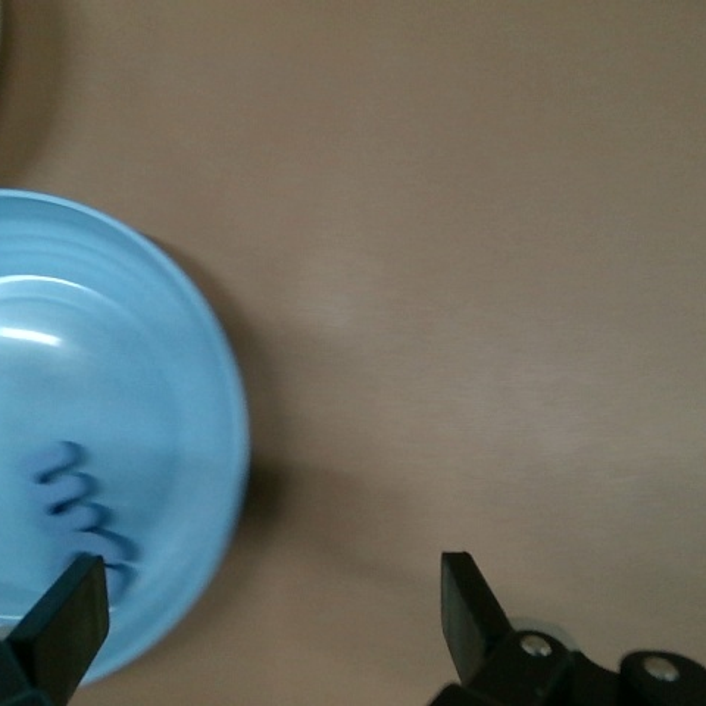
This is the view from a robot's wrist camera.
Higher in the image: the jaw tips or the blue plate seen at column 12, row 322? the blue plate seen at column 12, row 322
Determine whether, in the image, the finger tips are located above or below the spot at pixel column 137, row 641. above
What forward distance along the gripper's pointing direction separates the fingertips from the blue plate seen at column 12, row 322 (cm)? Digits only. 8.6
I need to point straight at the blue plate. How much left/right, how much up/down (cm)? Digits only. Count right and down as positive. [-11.6, -6.4]
